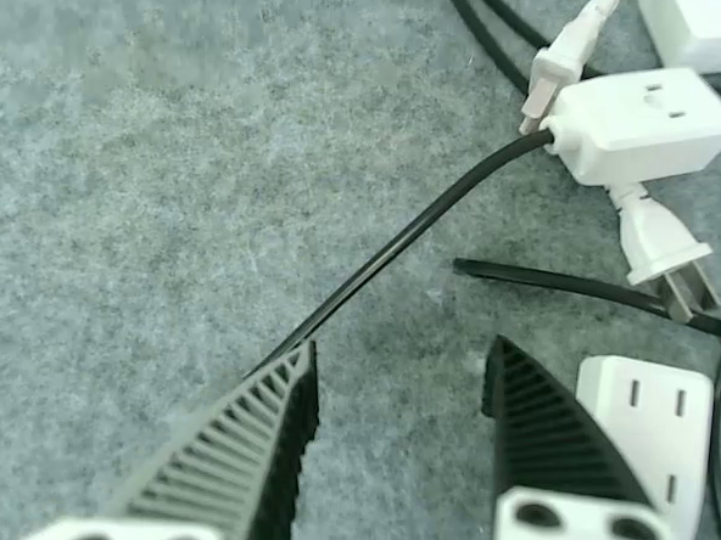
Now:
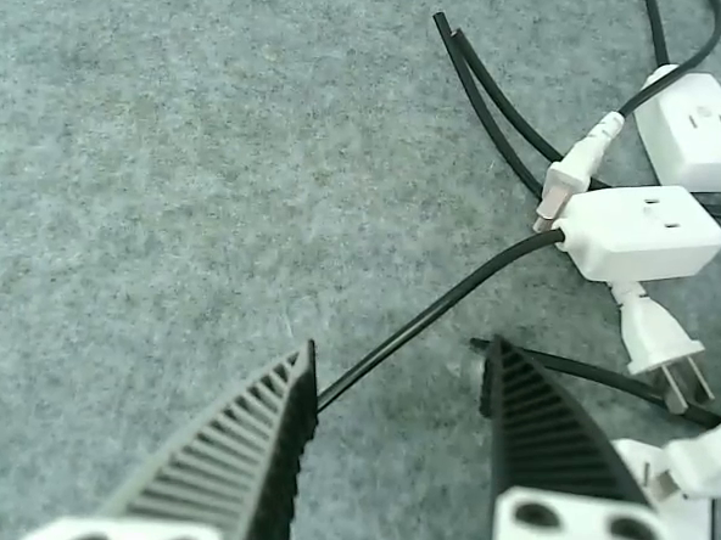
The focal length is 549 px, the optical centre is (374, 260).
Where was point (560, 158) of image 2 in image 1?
[548, 44]
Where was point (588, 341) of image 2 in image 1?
[584, 251]
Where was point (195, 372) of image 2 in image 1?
[156, 319]
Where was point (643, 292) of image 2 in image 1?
[645, 193]
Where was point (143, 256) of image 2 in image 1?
[85, 196]
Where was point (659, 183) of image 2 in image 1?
[662, 65]
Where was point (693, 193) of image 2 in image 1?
[702, 75]
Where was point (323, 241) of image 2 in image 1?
[285, 163]
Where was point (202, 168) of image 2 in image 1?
[141, 90]
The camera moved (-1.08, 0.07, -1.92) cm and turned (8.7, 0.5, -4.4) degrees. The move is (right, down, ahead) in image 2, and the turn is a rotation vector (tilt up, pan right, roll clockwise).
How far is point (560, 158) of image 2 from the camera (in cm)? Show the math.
Same point in image 1: (548, 44)
Lens distortion: small
Corrected for the turn = (548, 44) rotated by (-8.7, -0.5, 4.4) degrees = (547, 149)
Disparity in x = 547 − 560 = -13 px
Pixels from centre = 547 − 374 = 173 px
Depth = (focal length × move right − pixels from centre × move ahead) ÷ disparity = (549 × (-1.08) − 173 × (-1.92)) ÷ (-13) = (-592.92 − (-332.16)) ÷ (-13) = -260.76 ÷ (-13) = 20.1 cm
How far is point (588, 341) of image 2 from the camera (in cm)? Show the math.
Same point in image 1: (584, 251)
Lens distortion: small
Corrected for the turn = (584, 251) rotated by (-8.7, -0.5, 4.4) degrees = (578, 351)
Disparity in x = 578 − 588 = -10 px
Pixels from centre = 578 − 374 = 204 px
Depth = (focal length × move right − pixels from centre × move ahead) ÷ disparity = (549 × (-1.08) − 204 × (-1.92)) ÷ (-10) = (-592.92 − (-391.68)) ÷ (-10) = -201.24 ÷ (-10) = 20.1 cm
